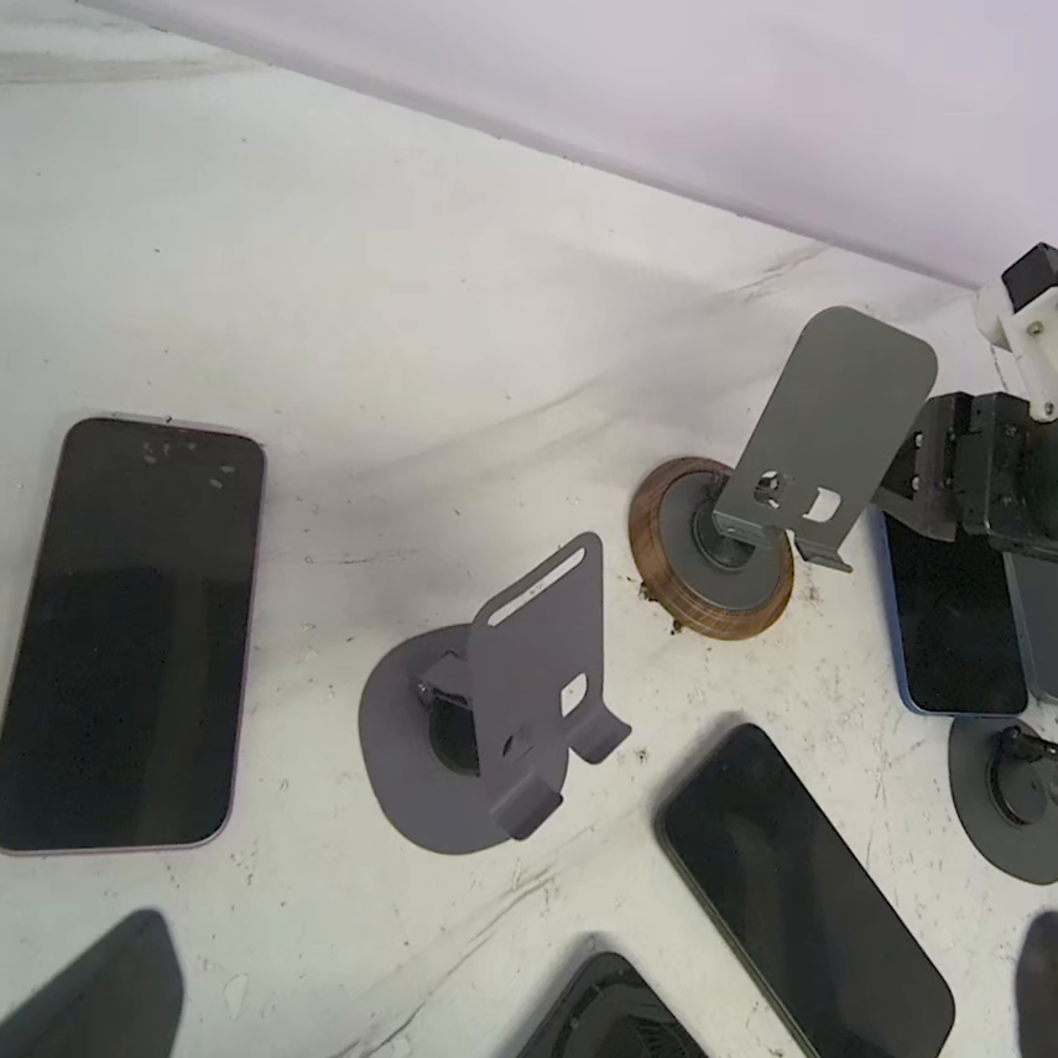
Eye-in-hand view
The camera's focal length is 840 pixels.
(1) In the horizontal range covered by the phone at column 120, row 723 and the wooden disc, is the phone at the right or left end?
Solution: left
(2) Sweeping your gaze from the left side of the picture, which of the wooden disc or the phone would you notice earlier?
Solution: the phone
